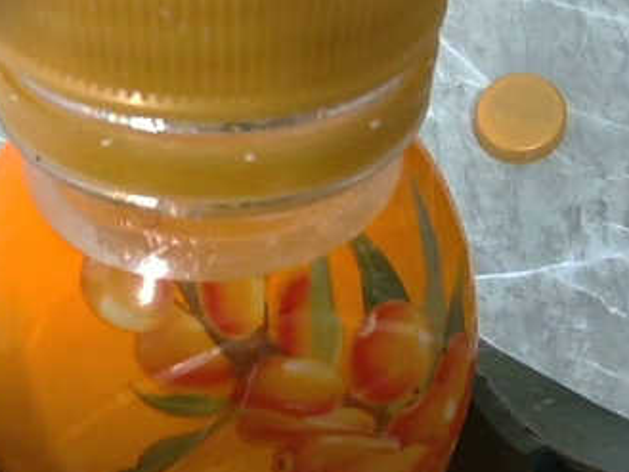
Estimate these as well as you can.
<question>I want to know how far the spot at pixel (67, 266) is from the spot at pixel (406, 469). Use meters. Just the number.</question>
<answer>0.043</answer>
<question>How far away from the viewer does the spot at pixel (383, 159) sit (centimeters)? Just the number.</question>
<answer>6.2</answer>
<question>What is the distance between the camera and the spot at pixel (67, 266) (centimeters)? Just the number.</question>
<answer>6.6</answer>
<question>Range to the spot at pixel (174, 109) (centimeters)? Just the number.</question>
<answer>5.0</answer>
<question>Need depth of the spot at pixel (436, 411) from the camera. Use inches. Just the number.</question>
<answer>3.2</answer>
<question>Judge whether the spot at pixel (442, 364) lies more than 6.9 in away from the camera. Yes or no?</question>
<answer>No.</answer>
